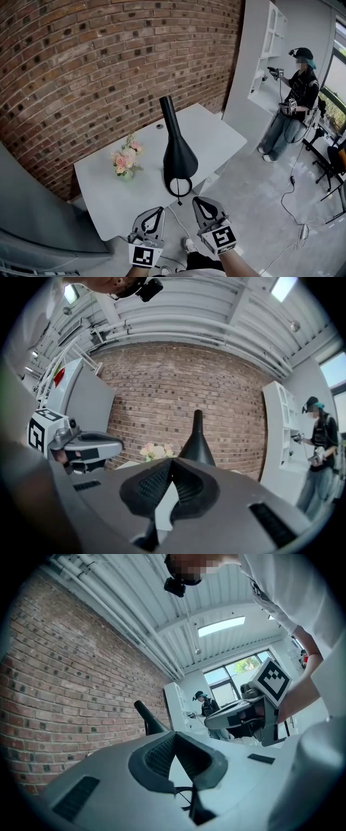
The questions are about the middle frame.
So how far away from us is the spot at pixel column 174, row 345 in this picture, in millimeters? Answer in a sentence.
The camera sees the spot at pixel column 174, row 345 at a depth of 1083 millimeters.
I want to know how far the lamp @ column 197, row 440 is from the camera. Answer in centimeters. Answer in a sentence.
From the viewpoint of this photo, the lamp @ column 197, row 440 is 28.1 centimeters away.
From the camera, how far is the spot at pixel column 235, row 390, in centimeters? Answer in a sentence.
From the lens, the spot at pixel column 235, row 390 is about 92.6 centimeters away.
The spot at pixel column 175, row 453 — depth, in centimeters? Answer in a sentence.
The estimated depth of the spot at pixel column 175, row 453 from the camera is 78.4 centimeters.
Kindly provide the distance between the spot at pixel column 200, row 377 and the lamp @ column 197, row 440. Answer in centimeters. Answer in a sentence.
Going straight from the spot at pixel column 200, row 377 to the lamp @ column 197, row 440 covers 91.3 centimeters.
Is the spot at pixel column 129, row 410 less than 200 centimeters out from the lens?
Yes.
